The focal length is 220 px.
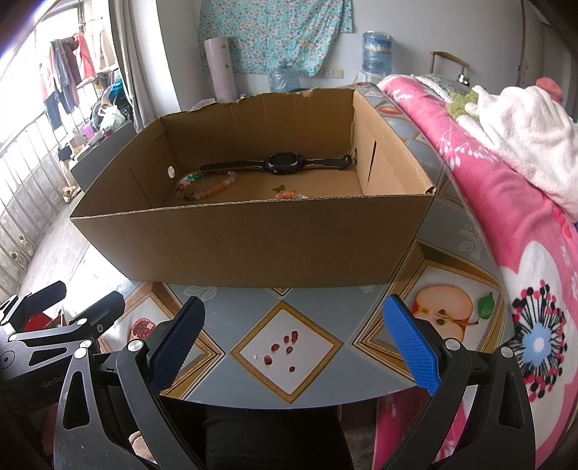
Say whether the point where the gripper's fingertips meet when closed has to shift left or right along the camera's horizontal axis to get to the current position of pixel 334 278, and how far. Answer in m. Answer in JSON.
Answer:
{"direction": "right", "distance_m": 0.032}

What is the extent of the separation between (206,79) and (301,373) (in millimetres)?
2191

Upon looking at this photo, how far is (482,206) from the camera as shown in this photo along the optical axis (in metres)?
0.225

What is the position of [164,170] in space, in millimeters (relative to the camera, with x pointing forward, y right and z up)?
(294, -204, 106)

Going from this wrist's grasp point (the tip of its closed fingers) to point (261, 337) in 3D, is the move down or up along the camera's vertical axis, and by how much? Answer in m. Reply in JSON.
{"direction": "down", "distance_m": 0.047}

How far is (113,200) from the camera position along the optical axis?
0.192 meters

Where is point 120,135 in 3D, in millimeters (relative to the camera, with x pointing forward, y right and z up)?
(992, -1134, 672)

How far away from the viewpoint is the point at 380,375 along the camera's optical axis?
0.144 metres

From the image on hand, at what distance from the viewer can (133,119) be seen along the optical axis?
1.240m

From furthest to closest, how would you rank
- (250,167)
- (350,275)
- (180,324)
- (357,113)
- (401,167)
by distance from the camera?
1. (250,167)
2. (357,113)
3. (350,275)
4. (401,167)
5. (180,324)

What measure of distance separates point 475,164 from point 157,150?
49.9cm

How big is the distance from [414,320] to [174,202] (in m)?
0.321

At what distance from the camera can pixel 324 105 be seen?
25.9cm

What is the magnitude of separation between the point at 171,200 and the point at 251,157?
0.140 m

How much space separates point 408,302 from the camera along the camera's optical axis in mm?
179

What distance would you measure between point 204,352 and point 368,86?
2.489 ft

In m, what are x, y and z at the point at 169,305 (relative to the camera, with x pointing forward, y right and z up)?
(0.195, -0.128, -0.068)

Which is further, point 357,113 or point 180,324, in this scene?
point 357,113

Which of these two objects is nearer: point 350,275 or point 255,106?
point 350,275

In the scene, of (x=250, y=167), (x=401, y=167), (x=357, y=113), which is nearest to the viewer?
(x=401, y=167)

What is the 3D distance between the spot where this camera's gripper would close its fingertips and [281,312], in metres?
0.065

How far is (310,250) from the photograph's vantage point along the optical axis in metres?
0.148

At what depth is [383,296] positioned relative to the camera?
18.6cm

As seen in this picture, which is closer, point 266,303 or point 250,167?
point 266,303

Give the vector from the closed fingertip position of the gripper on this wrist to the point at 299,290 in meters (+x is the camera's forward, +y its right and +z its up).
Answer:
(0.069, 0.003, -0.011)

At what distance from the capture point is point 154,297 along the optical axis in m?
0.201

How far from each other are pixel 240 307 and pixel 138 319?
0.122 m
